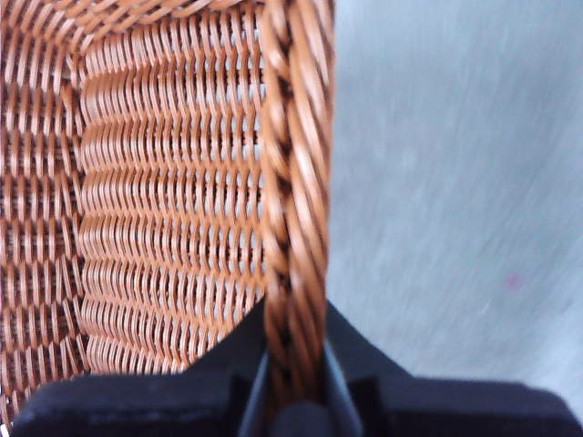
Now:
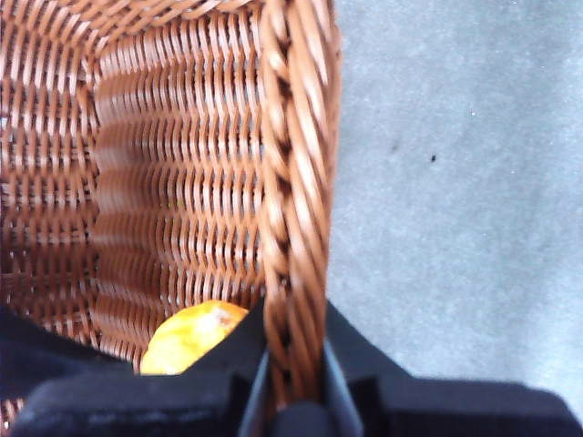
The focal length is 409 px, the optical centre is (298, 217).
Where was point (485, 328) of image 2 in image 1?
hidden
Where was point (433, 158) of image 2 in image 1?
hidden
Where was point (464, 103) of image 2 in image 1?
[342, 170]
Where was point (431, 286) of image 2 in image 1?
hidden
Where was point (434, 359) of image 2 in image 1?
hidden
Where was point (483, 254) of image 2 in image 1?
[343, 272]
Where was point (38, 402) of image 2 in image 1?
on the gripper
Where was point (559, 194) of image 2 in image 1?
[392, 237]
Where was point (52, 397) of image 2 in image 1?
on the gripper
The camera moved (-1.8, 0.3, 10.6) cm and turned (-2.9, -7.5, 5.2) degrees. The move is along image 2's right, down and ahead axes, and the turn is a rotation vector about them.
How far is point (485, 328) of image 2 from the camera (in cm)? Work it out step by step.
In image 1: hidden, so can't triangulate
Estimated depth ≈ 22.5 cm
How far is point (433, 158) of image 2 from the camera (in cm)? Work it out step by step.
In image 1: hidden, so can't triangulate
Estimated depth ≈ 24.8 cm
